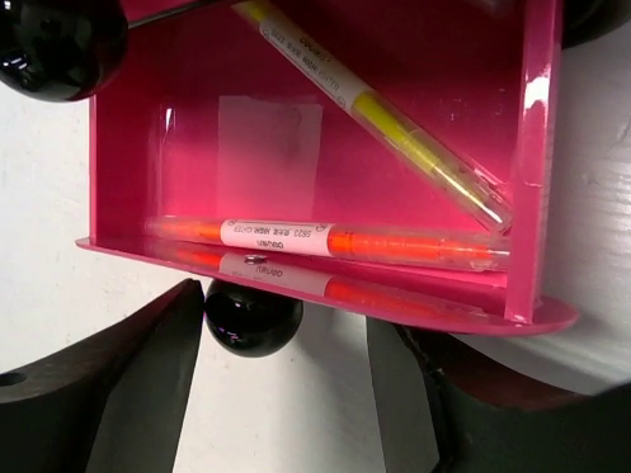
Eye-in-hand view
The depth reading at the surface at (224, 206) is 19.3cm.
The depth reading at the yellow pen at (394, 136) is 13.6cm.
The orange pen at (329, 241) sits 14.5cm from the camera.
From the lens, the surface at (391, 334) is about 11.1cm away.
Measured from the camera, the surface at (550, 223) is 12.7cm away.
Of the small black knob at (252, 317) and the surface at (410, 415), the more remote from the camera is the small black knob at (252, 317).
